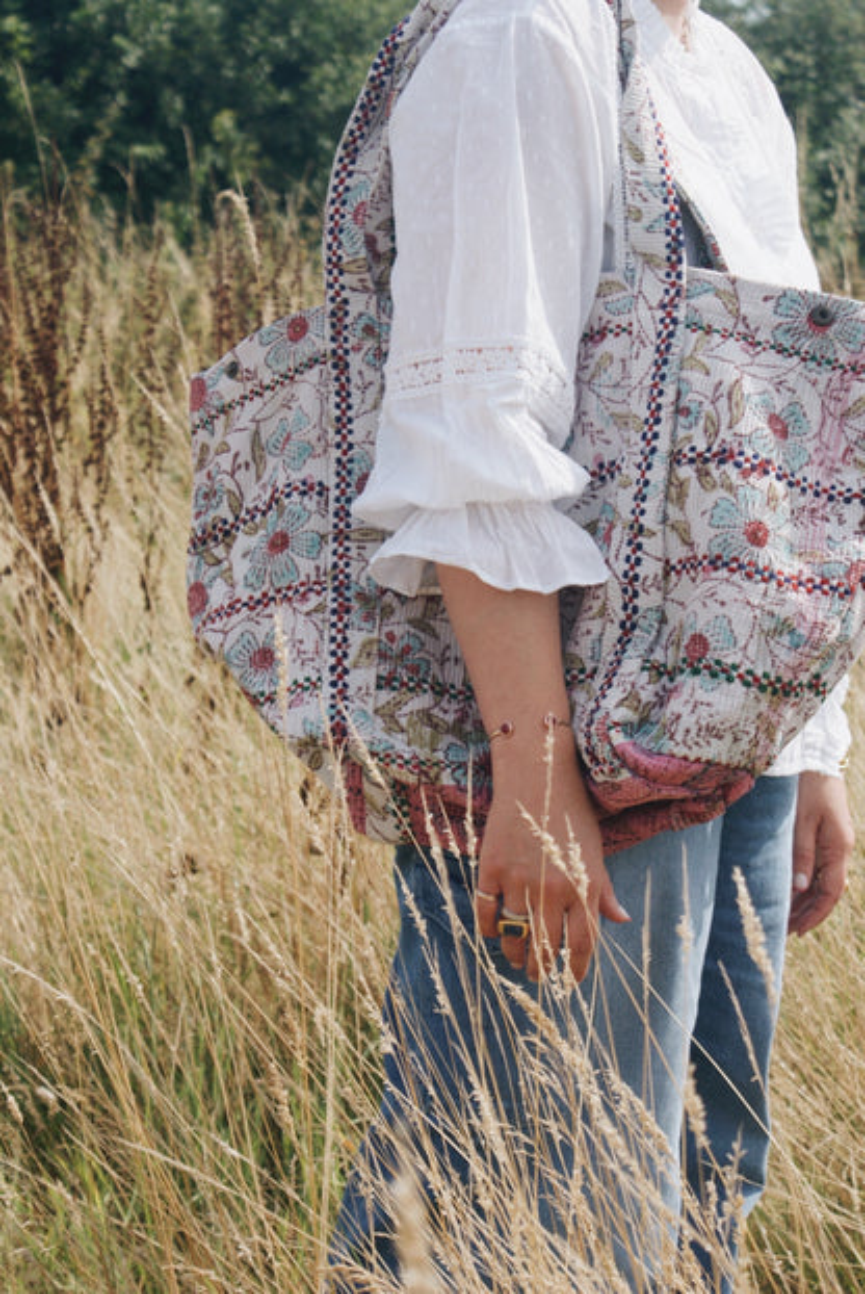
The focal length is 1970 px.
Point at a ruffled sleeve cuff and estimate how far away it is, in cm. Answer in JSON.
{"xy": [489, 550], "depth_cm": 134.8}
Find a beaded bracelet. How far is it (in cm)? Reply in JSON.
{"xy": [543, 725], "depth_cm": 135.9}
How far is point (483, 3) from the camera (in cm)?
135.9
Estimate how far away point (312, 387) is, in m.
1.513
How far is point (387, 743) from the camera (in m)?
1.421
